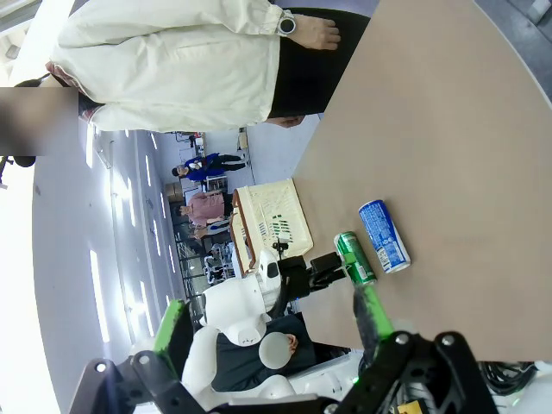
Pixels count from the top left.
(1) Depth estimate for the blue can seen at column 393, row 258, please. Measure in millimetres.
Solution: Somewhere near 517 mm.
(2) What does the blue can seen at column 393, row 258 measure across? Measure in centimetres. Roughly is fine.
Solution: It's about 5 cm across.
